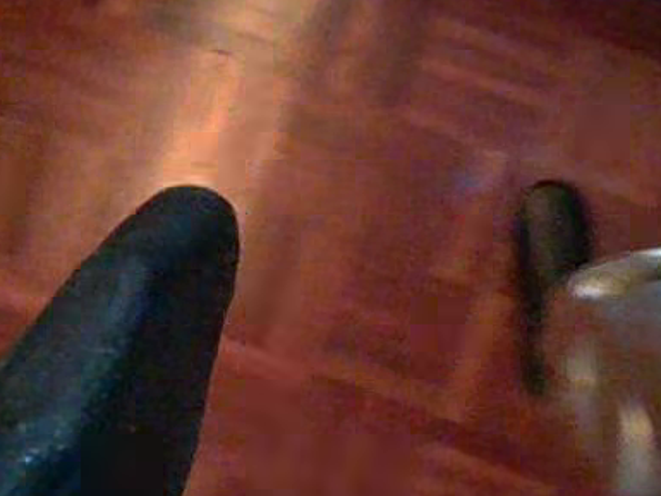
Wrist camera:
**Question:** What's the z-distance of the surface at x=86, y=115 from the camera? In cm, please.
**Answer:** 68.9 cm

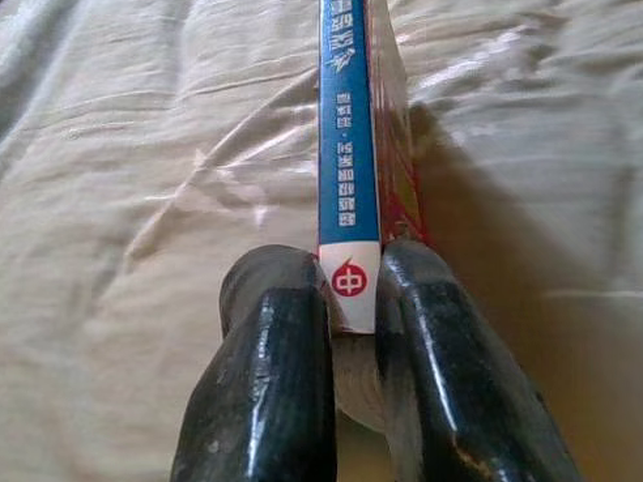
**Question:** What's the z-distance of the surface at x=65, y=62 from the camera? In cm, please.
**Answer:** 47.2 cm

